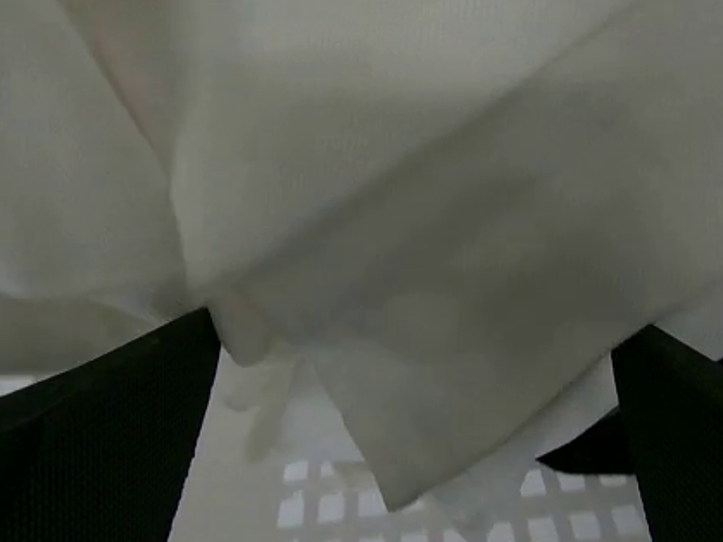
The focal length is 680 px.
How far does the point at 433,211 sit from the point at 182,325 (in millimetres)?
54

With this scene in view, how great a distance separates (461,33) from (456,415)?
7.8cm

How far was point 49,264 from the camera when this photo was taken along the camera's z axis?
139 millimetres

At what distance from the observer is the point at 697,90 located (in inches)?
4.65

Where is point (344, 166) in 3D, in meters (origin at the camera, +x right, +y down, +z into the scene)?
(-0.003, -0.020, 0.130)

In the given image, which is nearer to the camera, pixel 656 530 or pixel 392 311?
pixel 656 530

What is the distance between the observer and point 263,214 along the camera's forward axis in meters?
0.136

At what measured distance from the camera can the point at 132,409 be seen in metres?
0.114

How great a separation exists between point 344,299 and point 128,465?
0.167ft

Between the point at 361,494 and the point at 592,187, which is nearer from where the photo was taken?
the point at 592,187

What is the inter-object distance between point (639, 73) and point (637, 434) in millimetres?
68

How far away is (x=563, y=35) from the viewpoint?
118 millimetres

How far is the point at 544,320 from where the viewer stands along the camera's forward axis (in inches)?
5.37

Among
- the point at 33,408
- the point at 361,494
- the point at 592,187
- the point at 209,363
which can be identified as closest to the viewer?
the point at 33,408

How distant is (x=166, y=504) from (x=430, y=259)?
0.220ft

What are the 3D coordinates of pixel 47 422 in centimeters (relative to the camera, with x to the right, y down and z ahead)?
(-4.0, 1.9, 9.2)

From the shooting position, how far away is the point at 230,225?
0.455 ft

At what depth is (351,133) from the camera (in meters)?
0.129

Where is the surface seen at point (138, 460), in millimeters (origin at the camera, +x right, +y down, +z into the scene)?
(-36, 31, 116)

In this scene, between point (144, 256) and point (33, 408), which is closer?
point (33, 408)

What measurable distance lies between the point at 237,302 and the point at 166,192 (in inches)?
1.06

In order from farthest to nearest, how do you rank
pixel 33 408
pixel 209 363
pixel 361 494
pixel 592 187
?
pixel 361 494 → pixel 209 363 → pixel 592 187 → pixel 33 408

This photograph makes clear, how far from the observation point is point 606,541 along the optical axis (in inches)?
9.42
